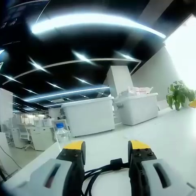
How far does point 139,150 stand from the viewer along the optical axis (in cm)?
7.2

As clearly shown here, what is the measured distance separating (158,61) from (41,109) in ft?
22.399

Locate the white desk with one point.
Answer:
(186,142)

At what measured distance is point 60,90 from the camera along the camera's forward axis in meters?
4.583

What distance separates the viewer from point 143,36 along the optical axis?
1838mm

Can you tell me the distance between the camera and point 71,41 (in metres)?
2.004

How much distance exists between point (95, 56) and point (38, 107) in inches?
189.66

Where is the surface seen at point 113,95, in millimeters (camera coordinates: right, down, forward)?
(592, -101, 3219)

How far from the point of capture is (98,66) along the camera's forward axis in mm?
3309

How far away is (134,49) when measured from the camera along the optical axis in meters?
2.443

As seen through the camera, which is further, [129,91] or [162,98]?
[162,98]

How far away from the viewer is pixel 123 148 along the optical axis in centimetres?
28.9

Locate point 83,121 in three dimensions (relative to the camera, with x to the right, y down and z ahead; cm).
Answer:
(-11.4, 17.6, 64.3)

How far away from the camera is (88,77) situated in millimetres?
4042

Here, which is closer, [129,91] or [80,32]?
[129,91]

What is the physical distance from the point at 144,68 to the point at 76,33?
9.612 ft

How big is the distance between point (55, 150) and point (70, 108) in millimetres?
345

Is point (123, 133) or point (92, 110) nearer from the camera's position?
point (123, 133)
